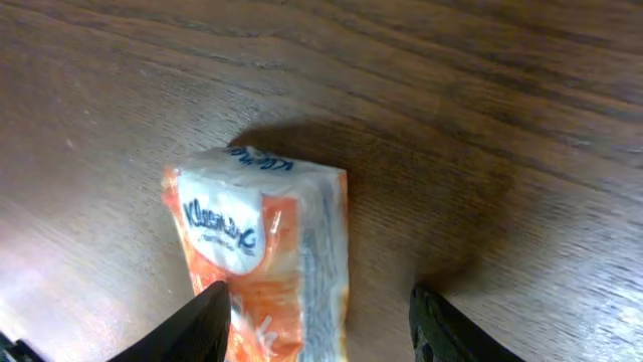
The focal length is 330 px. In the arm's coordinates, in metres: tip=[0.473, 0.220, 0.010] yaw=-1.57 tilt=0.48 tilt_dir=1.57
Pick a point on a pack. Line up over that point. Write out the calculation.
Pack: pixel (263, 250)
Spot straight below the gripper: (317, 299)
Error right in the image ≈ -0.008 m
Error up in the image ≈ 0.023 m
Image right, in the arm's axes = (cos(yaw), sin(yaw)) = (cos(-1.57), sin(-1.57)) = (0.001, -1.000)
Image up, in the arm's axes = (-sin(yaw), cos(yaw)) = (1.000, 0.001)
Move = error right × image right + error up × image up = -0.008 × (0.001, -1.000) + 0.023 × (1.000, 0.001) = (0.023, 0.008) m
New position = tip + move = (0.473, 0.220) + (0.023, 0.008) = (0.496, 0.228) m
Length of the move = √(0.023² + 0.008²) = 0.024 m
Lined up to begin with (within 0.02 m)? 0.024 ≥ 0.02, so no
